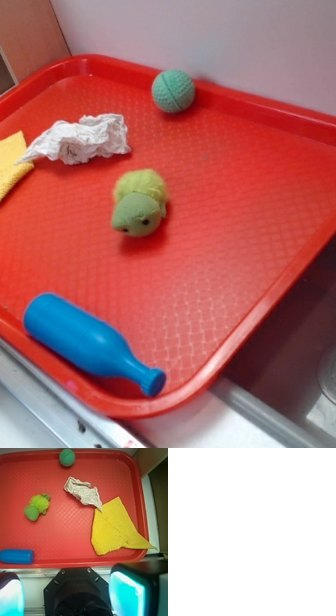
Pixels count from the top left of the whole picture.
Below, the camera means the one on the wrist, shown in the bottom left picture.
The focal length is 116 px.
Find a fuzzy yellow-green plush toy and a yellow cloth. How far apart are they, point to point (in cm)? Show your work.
Fuzzy yellow-green plush toy: pixel (37, 506), depth ≈ 27.0 cm
Yellow cloth: pixel (115, 528), depth ≈ 28.3 cm
Difference in the image plane ≈ 19.5 cm
Depth difference = 28.3 - 27.0 = 1.3 cm
Straight-line distance = √(difference in the image plane² + depth difference²) = √(19.5² + 1.3²) = 19.5 cm
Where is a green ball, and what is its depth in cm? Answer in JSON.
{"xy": [66, 457], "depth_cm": 28.4}
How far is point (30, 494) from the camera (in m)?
0.30
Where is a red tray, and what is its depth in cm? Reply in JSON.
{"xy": [10, 469], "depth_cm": 31.0}
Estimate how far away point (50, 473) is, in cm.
30.7
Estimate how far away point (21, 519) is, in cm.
29.3
